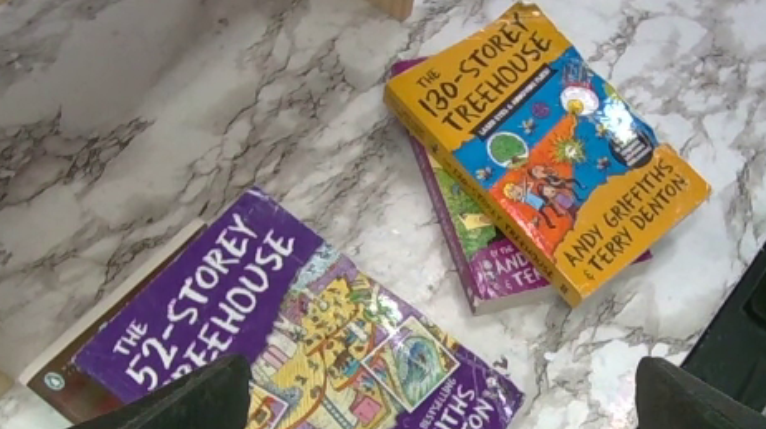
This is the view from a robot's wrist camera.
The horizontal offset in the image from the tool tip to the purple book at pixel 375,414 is 43 mm to the left.
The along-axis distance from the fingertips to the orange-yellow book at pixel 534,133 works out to 285 mm.
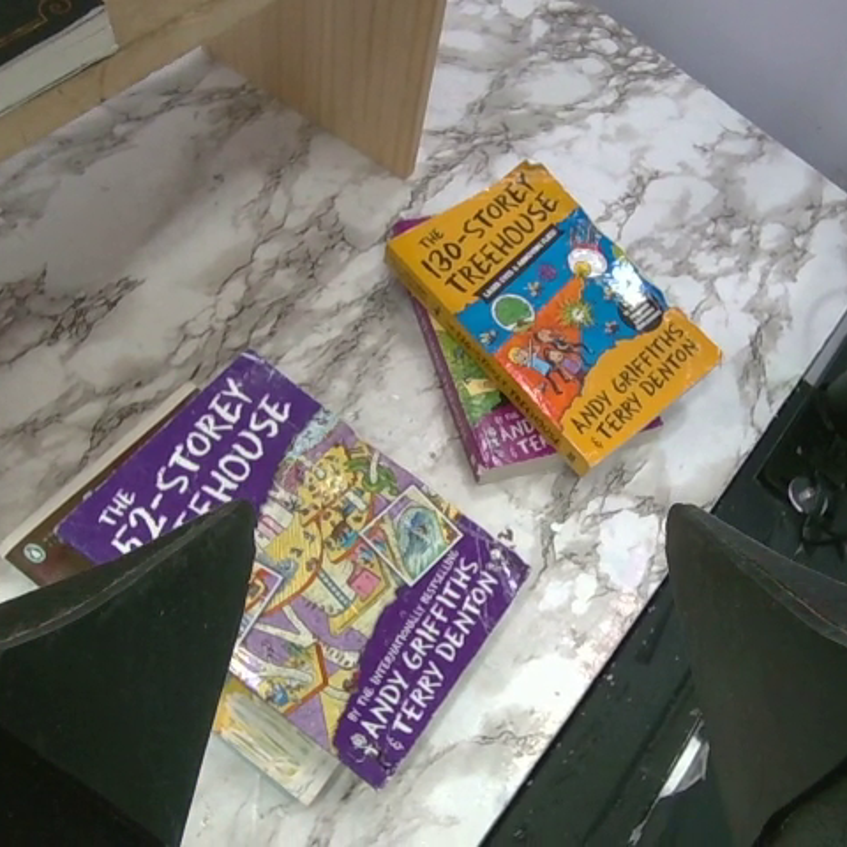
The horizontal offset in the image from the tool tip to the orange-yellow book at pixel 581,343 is 65 mm to the right.
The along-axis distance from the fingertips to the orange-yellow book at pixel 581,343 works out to 250 mm.
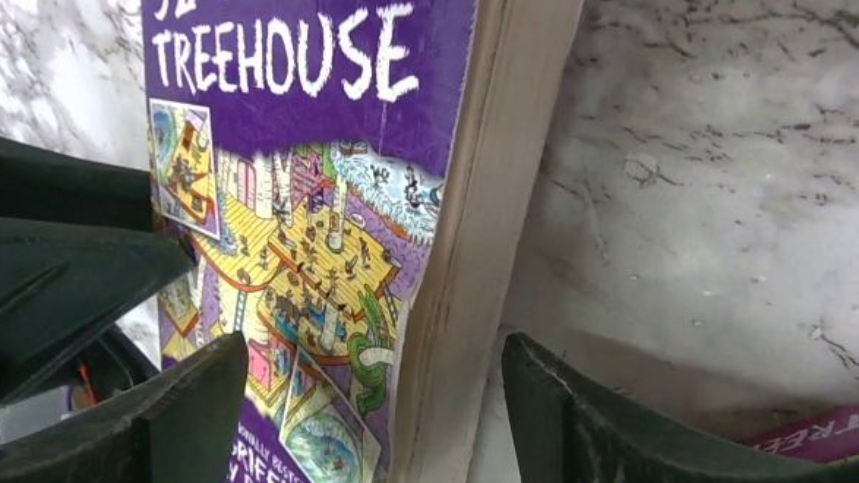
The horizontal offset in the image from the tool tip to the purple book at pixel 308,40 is 13 mm to the left.
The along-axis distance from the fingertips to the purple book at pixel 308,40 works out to 40 mm.
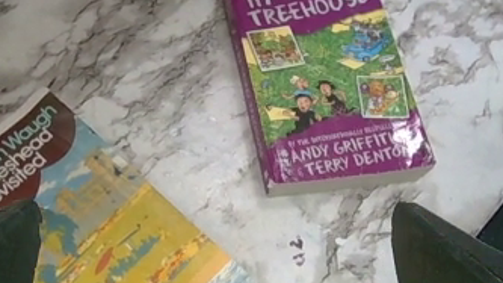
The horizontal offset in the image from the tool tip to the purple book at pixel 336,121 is 79 mm to the right.
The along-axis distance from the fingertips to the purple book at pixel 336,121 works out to 221 mm.
